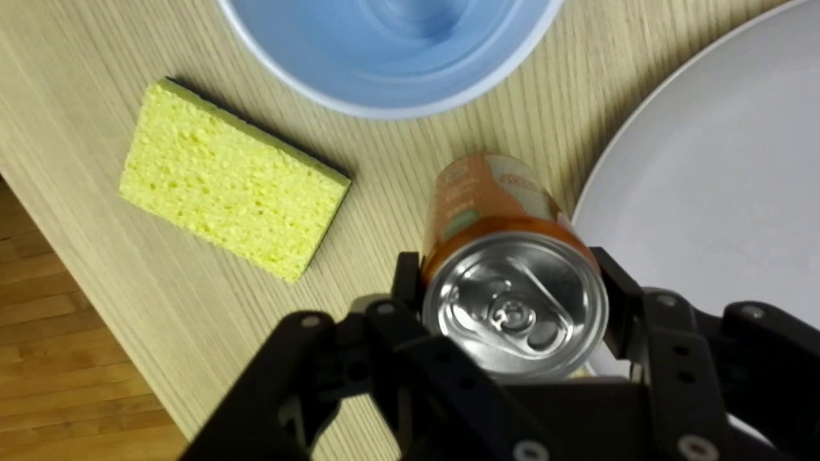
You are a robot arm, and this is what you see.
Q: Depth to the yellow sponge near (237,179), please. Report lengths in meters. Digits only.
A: 0.247
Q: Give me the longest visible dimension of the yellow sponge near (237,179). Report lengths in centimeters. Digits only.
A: 11.0
